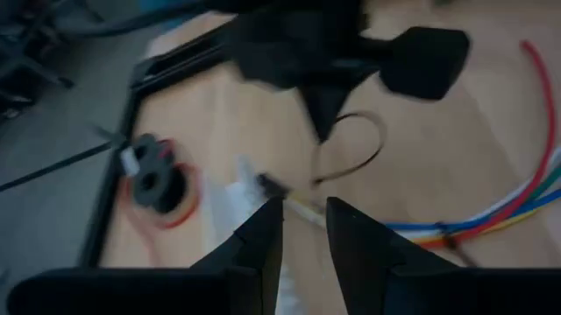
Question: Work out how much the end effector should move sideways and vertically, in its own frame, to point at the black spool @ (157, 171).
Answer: 16.8 centimetres to the left; 7.9 centimetres down

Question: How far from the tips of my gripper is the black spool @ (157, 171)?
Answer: roughly 29.7 centimetres

